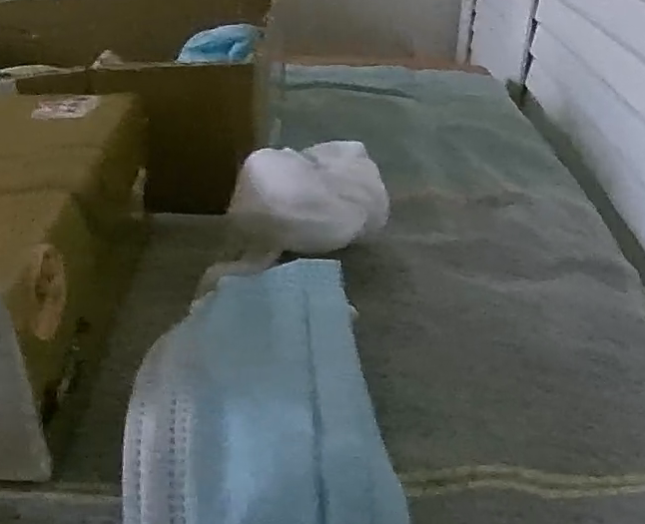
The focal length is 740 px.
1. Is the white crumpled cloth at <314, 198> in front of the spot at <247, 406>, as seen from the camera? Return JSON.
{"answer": false}
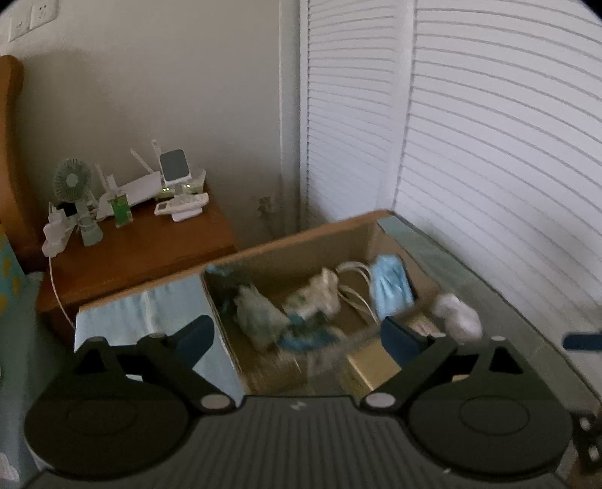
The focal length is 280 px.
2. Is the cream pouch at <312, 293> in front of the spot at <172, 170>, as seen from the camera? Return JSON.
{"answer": true}
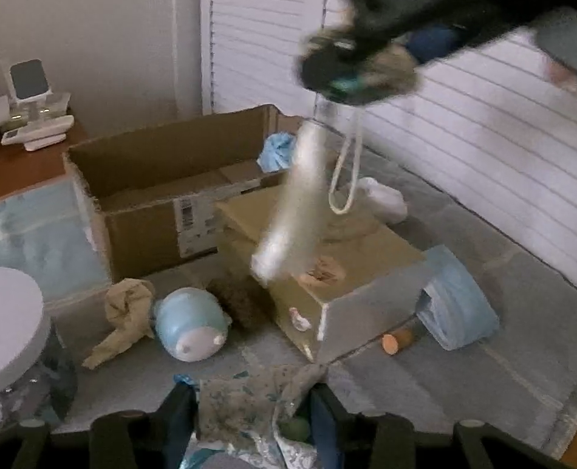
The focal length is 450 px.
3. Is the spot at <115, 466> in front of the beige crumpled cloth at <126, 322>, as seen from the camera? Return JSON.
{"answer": true}
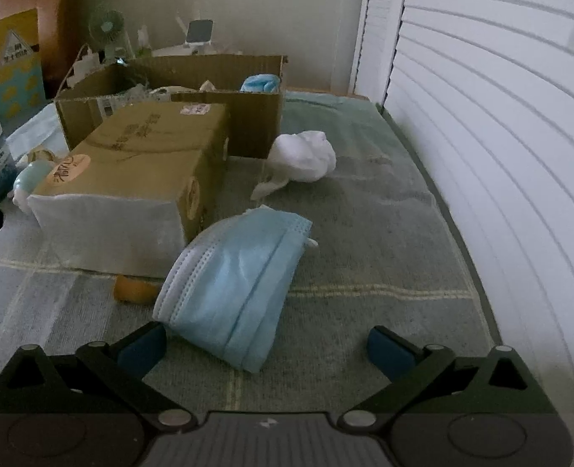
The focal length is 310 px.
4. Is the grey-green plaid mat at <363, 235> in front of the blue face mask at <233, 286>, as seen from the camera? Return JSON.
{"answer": false}
